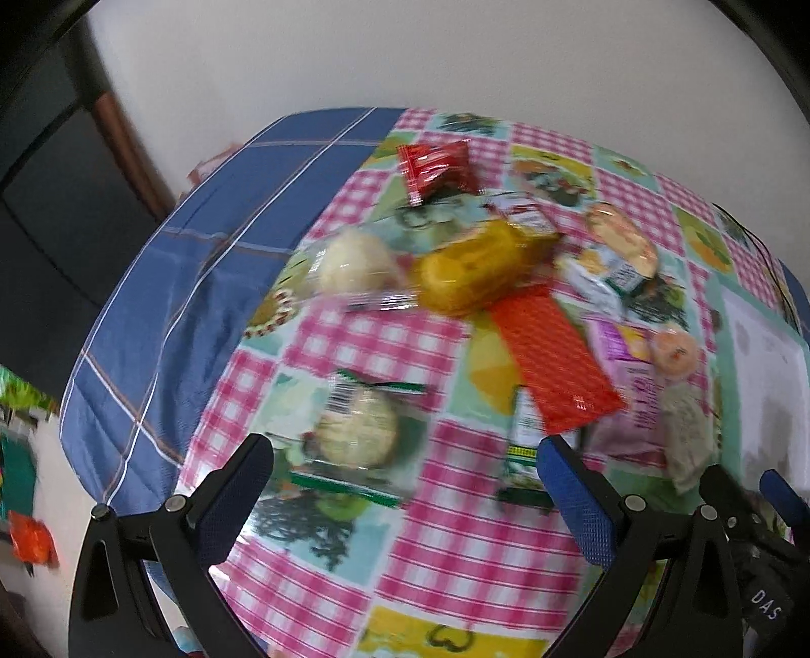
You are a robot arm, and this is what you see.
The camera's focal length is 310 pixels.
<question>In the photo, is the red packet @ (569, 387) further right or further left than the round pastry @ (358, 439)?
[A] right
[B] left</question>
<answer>[A]</answer>
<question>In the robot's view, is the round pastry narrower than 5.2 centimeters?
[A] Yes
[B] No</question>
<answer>[A]</answer>
